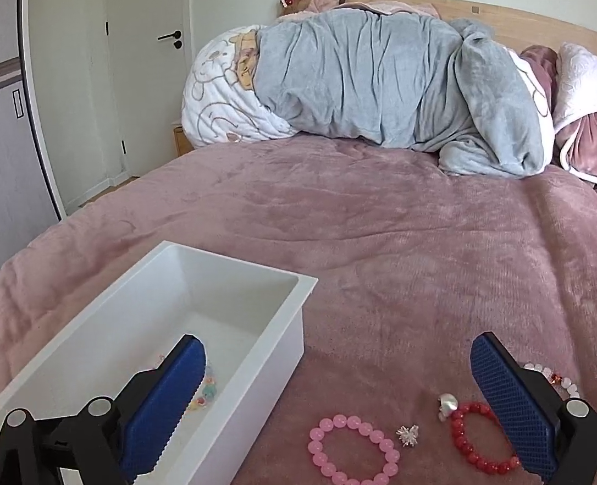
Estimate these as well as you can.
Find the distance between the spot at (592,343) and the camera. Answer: roughly 25.8cm
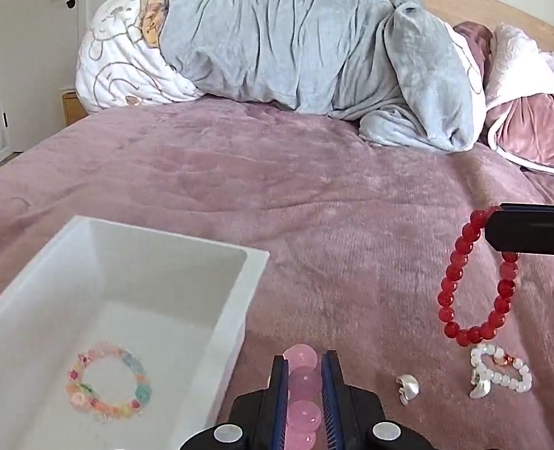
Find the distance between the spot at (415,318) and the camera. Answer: roughly 33.5cm
